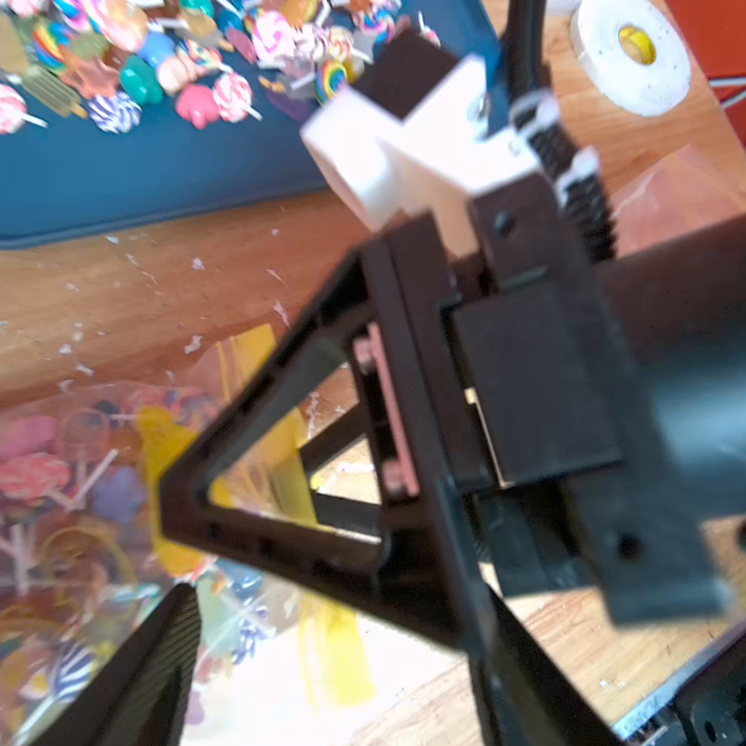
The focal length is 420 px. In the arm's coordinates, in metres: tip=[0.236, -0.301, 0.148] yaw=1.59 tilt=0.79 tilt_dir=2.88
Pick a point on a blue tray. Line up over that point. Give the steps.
Blue tray: at (36, 186)
Spot straight below the gripper: (326, 603)
Offset right in the image ≈ -0.126 m
Offset up in the image ≈ 0.169 m
Image right, in the arm's axes = (cos(yaw), sin(yaw)) = (cos(1.59), sin(1.59)) = (-0.019, 1.000)
Image up, in the arm's axes = (-sin(yaw), cos(yaw)) = (-1.000, -0.019)
Move = offset right · image right + offset up · image up = -0.126 · (-0.019, 1.000) + 0.169 · (-1.000, -0.019) = (-0.167, -0.129) m
Target = tip + move = (0.236, -0.301) + (-0.167, -0.129) = (0.069, -0.430) m
Length of the move = √((-0.167)² + (-0.129)²) = 0.211 m
Already lined up (within 0.02 m)? 0.211 ≥ 0.02, so no
